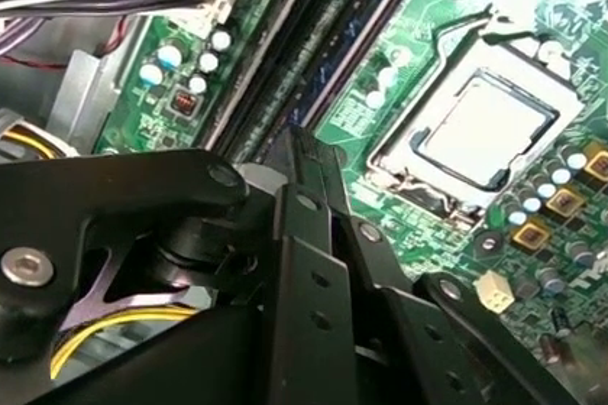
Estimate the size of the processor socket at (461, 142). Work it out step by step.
True size ≈ 7.0 cm
Endpoints: (412, 199), (547, 47)
Size in pixels = √((547 - 412)² + (199 - 47)²) = 203 px
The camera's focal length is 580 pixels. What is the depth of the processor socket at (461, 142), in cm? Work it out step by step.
Distance = focal length · true size / size in pixels = 580 · 7.0 / 203 = 20.0 cm
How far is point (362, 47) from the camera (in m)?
0.184
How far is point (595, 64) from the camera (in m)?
0.188
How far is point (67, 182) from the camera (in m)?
0.090
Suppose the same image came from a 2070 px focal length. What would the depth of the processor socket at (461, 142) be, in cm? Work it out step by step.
Distance = focal length · true size / size in pixels = 2070 · 7.0 / 203 = 71.4 cm
